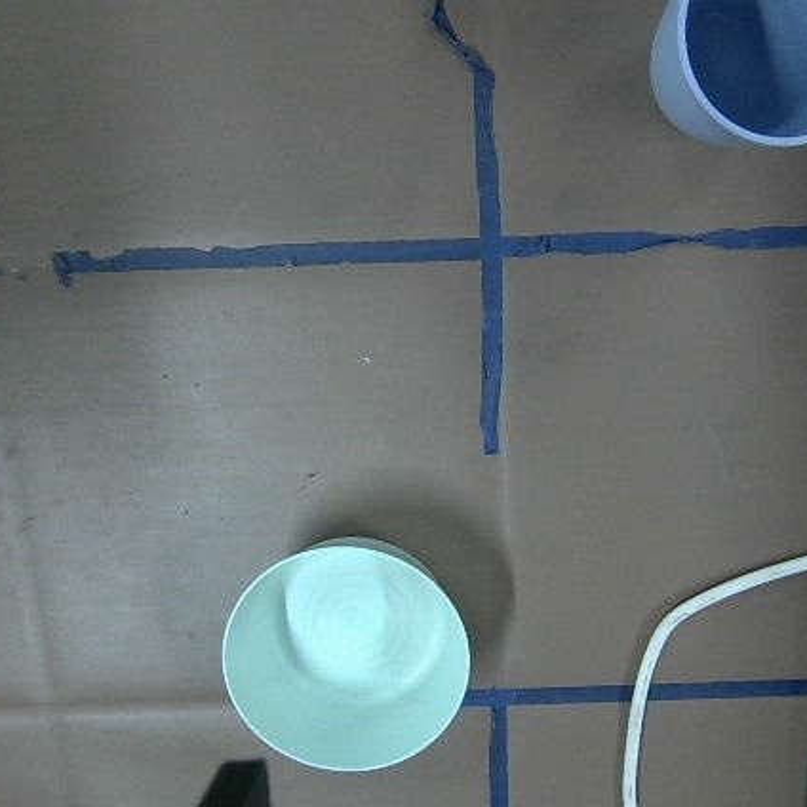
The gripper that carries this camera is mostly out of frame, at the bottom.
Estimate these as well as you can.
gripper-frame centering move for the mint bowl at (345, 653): left 3.1 inches / down 3.0 inches
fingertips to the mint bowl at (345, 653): 12.8 inches
